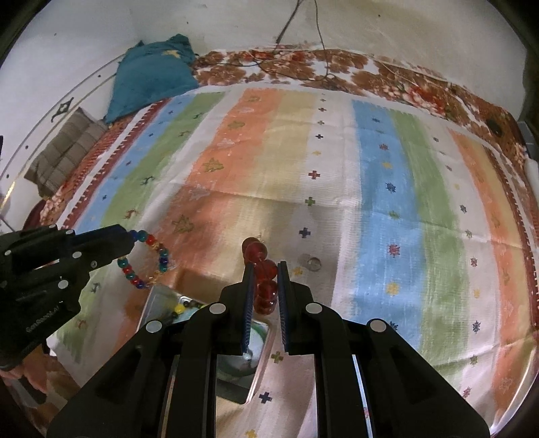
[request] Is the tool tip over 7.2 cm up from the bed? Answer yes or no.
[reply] Yes
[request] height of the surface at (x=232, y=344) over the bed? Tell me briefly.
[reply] Its height is 18.7 cm.
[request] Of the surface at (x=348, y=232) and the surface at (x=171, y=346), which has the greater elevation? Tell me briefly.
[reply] It's the surface at (x=171, y=346).
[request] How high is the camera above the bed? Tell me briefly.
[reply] It's 26.4 cm up.
